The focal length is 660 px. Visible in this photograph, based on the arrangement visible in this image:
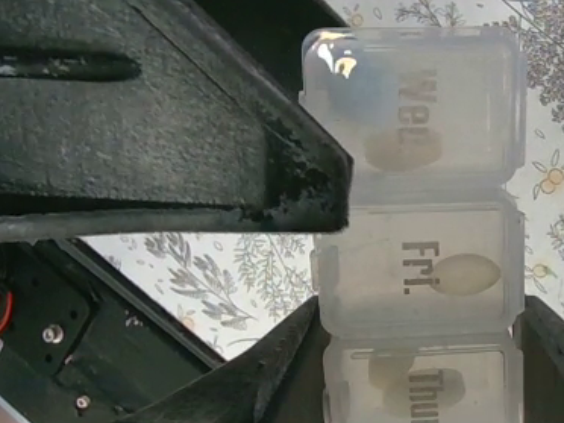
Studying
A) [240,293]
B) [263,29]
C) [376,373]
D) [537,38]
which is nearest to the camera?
[376,373]

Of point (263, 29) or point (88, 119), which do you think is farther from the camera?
point (263, 29)

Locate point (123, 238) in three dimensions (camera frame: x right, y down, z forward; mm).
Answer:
(-110, 20, 508)

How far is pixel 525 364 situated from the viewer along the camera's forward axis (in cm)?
12.3

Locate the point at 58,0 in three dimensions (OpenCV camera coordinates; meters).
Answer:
(-0.029, -0.029, 0.098)

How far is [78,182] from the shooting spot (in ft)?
0.348

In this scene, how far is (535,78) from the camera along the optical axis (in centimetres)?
38.0

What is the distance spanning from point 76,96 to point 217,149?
0.068ft

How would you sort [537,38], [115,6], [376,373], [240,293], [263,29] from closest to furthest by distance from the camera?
[115,6] → [376,373] → [263,29] → [537,38] → [240,293]

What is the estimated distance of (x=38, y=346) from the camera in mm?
533

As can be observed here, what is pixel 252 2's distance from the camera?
0.581 ft

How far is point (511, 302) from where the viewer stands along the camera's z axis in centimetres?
11.7

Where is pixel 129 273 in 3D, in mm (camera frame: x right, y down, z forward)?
(-106, 45, 506)

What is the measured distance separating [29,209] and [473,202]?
0.232 feet

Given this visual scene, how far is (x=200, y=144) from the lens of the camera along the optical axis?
0.101 meters

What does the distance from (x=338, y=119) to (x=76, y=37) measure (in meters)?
0.043

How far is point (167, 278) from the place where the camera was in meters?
0.493

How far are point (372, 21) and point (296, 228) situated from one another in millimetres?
350

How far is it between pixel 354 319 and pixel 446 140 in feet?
0.121

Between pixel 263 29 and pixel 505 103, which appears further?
pixel 263 29

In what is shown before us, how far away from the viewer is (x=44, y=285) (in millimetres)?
529

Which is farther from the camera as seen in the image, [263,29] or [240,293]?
[240,293]
